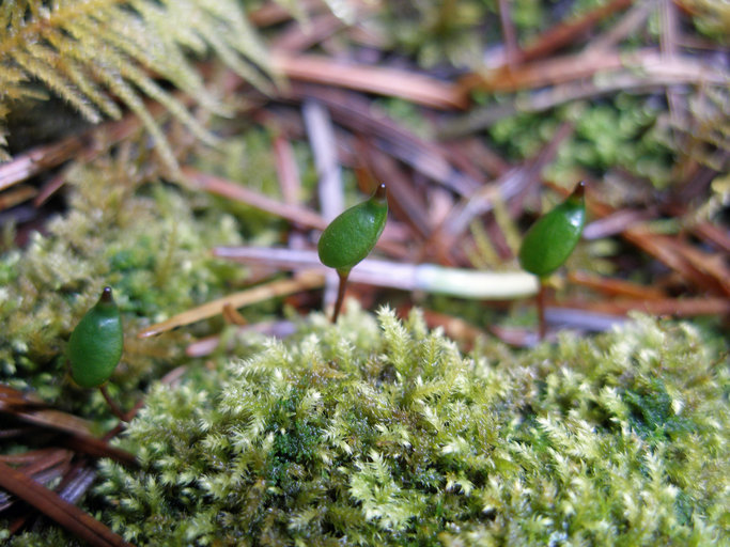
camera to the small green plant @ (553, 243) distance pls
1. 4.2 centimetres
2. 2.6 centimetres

1

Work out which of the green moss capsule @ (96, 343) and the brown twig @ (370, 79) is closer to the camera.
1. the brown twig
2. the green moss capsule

2

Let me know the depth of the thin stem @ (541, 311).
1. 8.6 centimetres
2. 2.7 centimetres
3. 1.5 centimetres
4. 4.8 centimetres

4

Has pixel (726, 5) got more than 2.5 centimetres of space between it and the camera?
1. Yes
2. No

1

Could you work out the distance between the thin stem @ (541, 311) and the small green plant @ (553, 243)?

0.7 centimetres.

